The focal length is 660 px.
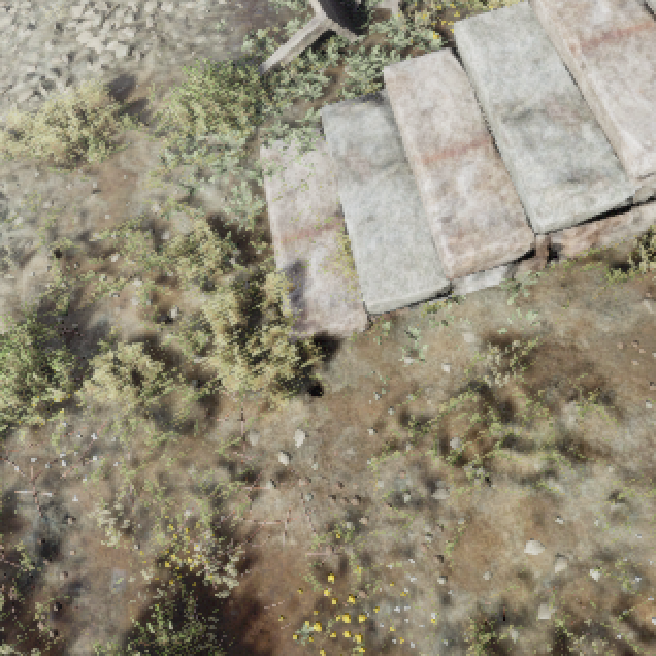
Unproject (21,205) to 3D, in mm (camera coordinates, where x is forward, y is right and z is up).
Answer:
(7332, -3430, 1411)

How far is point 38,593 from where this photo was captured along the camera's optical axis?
5.71m

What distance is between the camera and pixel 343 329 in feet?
19.0

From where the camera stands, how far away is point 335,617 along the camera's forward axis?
5198 millimetres

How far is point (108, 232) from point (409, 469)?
151 inches

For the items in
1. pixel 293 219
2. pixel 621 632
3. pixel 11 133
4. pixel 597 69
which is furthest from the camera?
pixel 11 133

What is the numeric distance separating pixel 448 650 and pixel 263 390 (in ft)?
7.82

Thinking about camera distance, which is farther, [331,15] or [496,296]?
[331,15]

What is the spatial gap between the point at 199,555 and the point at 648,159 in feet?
15.2

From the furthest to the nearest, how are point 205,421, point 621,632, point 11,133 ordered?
point 11,133
point 205,421
point 621,632

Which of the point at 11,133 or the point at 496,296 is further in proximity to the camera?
the point at 11,133

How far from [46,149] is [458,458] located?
18.1 feet

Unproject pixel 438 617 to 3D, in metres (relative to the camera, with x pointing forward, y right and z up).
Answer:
(4.86, 0.77, -1.99)

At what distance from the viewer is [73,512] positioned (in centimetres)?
591

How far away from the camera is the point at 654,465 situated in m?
4.68

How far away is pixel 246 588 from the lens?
551cm

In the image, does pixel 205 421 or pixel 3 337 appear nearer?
pixel 205 421

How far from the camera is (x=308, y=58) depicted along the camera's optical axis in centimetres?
725

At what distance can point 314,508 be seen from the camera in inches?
217

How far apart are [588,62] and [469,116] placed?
111cm

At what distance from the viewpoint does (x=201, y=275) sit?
6429 millimetres

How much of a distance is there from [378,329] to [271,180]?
1.97 metres

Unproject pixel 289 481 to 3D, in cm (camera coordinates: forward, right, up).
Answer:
(570, -32, -124)
